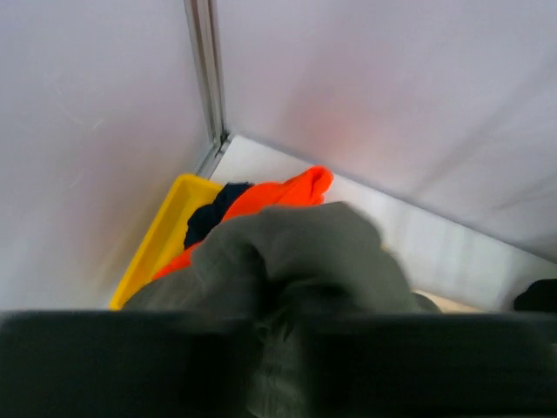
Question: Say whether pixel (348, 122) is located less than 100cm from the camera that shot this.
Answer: yes

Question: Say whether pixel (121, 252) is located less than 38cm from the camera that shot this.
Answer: no

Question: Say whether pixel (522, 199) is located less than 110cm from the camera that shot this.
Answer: yes

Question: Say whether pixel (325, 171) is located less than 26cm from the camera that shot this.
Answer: no

